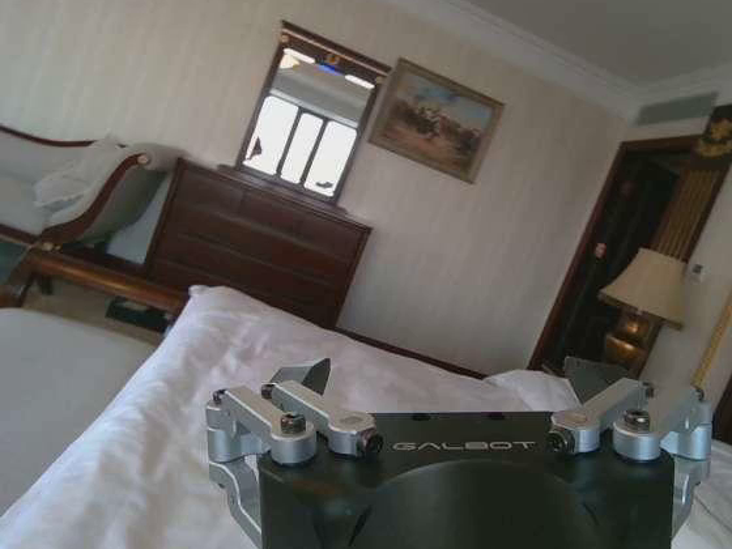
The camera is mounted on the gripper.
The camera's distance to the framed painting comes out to 3.5 meters.
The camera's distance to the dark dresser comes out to 2.9 meters.
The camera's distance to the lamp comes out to 2.5 meters.
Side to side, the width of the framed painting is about 0.8 meters.
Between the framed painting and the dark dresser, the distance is 1.5 meters.
